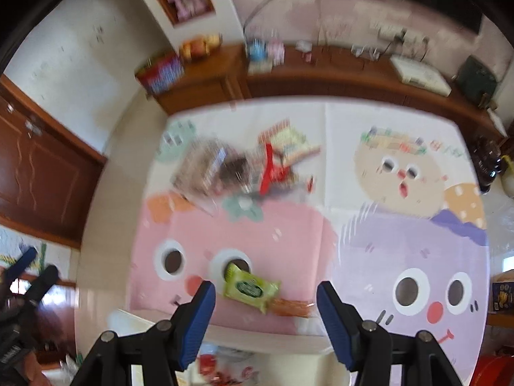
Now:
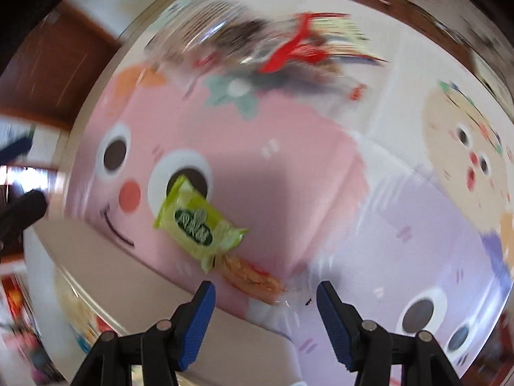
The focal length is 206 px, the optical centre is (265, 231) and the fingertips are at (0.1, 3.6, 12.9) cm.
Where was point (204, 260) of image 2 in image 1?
[261, 305]
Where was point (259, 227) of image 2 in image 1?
[285, 278]
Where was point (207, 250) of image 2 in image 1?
[262, 299]
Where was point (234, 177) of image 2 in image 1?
[262, 256]
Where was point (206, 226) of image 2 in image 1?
[257, 287]
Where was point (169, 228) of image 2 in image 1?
[235, 295]
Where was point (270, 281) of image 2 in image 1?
[302, 303]
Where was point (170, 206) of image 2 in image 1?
[232, 282]
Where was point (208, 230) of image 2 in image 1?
[259, 288]
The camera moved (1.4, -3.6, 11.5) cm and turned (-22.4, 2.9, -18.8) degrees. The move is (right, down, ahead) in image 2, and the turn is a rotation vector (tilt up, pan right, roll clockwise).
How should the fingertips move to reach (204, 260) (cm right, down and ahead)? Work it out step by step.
In image 1: (261, 305)
Lens distortion: too large to triangulate
Depth: about 14.9 cm
Right of the camera: about -4.6 cm
Down from the camera: about 2.2 cm
Offset = (right, down, depth) - fingertips = (-4.6, 2.2, 14.9) - (0.1, 3.6, 12.9) = (-4.7, -1.4, 2.0) cm
Between the fingers? no
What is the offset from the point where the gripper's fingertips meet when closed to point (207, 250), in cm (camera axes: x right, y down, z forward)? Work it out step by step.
In image 1: (262, 299)
Lens distortion: too large to triangulate
Depth: about 14.6 cm
Right of the camera = (x - centre x) * depth / focal length = (207 - 265) * 14.6 / 206 = -4.1 cm
Down from the camera = (y - centre y) * depth / focal length = (250 - 231) * 14.6 / 206 = 1.3 cm
Offset = (right, down, depth) - fingertips = (-4.1, 1.3, 14.6) - (0.1, 3.6, 12.9) = (-4.2, -2.3, 1.7) cm
Between the fingers? no
